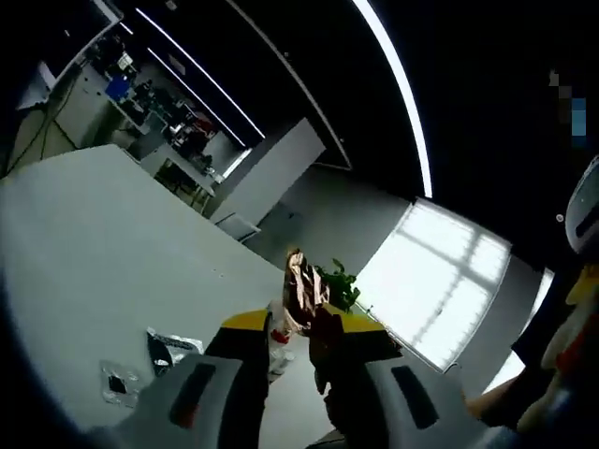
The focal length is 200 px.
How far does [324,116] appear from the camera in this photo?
276.7 cm

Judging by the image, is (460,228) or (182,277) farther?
(460,228)

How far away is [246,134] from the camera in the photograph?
5616mm

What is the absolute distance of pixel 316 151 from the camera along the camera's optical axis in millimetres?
3296

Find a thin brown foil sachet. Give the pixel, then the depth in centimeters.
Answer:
(300, 290), 13.2 centimeters

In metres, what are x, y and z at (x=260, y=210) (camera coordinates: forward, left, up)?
(3.184, 0.698, 0.231)

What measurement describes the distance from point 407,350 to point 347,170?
127.04 inches

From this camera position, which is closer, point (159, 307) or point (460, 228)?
point (159, 307)

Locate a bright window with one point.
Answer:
(447, 295)

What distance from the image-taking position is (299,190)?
4.123 meters

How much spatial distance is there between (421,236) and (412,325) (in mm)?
1222

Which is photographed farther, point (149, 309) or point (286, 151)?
point (286, 151)

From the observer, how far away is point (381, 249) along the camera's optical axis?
261.6 centimetres

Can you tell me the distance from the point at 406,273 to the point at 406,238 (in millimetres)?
512

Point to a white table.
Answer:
(84, 243)

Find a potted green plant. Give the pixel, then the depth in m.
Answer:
[335,283], 1.031 m

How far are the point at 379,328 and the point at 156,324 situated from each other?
1.189 feet

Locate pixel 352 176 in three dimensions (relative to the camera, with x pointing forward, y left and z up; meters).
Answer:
(3.679, -0.949, 0.926)

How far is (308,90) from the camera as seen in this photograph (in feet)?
7.964

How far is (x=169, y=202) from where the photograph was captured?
2.611ft

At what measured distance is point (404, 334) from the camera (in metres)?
1.853
